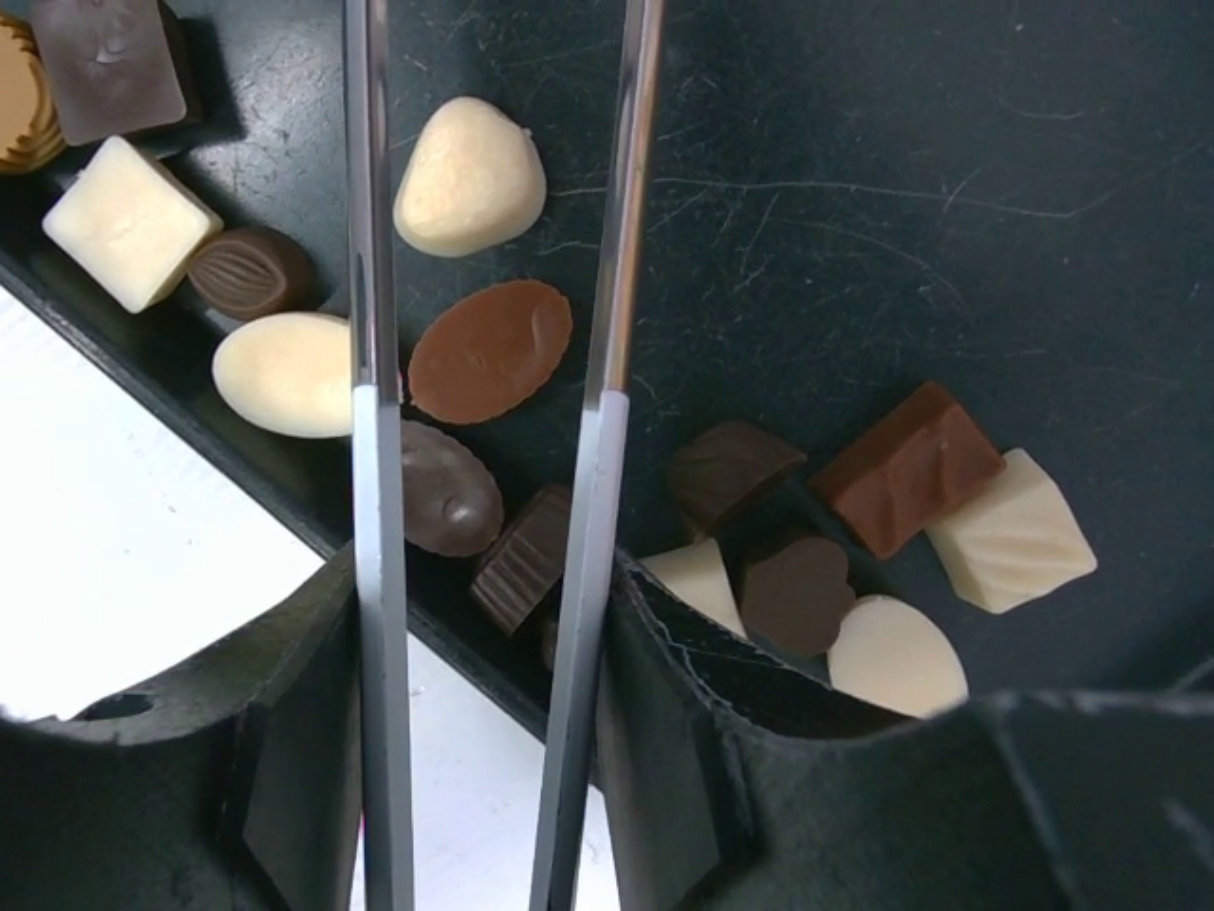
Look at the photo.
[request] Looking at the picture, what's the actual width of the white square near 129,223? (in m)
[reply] Approximately 0.028m.
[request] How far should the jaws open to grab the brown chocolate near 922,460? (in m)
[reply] 0.033m or so.
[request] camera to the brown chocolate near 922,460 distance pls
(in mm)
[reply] Estimated at 169mm.
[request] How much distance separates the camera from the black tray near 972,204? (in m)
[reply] The camera is 0.170m from the black tray near 972,204.
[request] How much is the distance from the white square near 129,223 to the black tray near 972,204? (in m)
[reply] It comes to 0.176m.
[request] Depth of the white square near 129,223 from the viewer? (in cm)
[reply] About 17.0cm.
